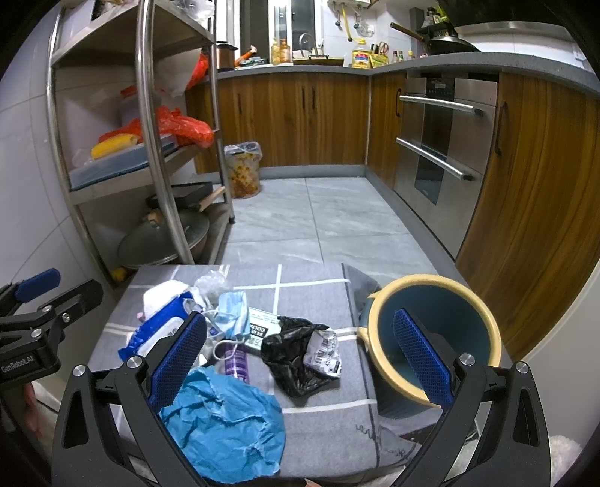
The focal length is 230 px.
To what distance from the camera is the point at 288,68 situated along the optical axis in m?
1.105

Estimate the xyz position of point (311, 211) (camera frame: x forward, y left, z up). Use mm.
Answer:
(1201, -57, 191)

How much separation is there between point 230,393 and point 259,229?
34.54 inches

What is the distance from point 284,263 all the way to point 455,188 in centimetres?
68.3

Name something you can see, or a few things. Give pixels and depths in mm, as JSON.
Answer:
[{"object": "black plastic bag", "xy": [291, 352], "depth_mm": 274}, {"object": "yellow-rimmed blue bin", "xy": [431, 289], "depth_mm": 408}, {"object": "purple tube", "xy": [236, 362], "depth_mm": 291}]

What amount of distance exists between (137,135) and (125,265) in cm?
35.6

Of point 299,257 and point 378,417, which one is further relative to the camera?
point 299,257

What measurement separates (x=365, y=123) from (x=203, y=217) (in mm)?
1251

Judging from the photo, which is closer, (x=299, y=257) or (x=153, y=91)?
(x=153, y=91)

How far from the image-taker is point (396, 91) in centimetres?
89.4

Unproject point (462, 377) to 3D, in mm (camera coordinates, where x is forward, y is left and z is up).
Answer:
(55, -56, -45)

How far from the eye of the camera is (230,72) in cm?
108.9

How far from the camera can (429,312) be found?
43.4 centimetres

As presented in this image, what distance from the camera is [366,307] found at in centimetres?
36.9

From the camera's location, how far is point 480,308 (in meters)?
0.333

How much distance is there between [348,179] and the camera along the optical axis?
1579 millimetres

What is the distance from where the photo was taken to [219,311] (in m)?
0.345

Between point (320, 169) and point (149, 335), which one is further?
point (320, 169)
